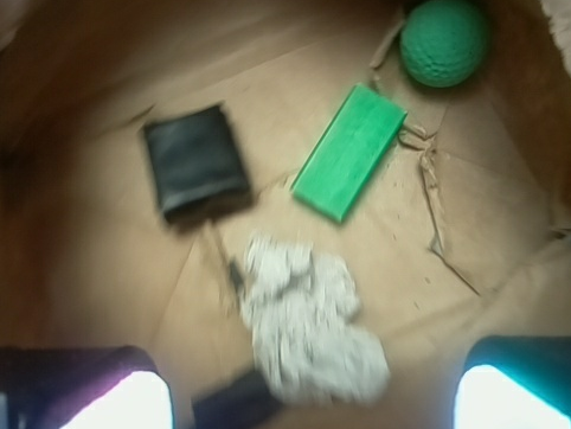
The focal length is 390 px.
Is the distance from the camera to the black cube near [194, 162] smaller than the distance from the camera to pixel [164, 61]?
Yes

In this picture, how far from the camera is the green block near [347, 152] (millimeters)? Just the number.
189

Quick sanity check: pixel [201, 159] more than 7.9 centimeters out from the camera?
Yes

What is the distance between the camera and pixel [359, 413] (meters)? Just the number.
0.177

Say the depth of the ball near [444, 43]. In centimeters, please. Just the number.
17.6

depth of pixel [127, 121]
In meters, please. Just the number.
0.211

